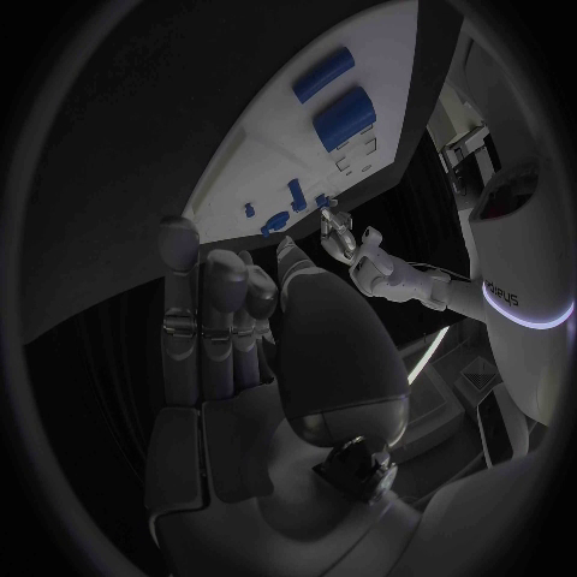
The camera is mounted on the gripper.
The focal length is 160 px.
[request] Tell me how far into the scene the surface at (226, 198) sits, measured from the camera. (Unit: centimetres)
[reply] 18.0
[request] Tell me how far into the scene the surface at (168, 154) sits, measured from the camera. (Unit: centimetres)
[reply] 10.1
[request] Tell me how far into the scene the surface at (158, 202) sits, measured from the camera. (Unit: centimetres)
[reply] 14.1
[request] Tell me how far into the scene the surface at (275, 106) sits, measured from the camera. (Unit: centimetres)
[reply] 10.4
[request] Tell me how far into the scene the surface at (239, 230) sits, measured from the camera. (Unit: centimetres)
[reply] 33.6
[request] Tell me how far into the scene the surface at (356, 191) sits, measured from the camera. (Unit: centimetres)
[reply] 46.7
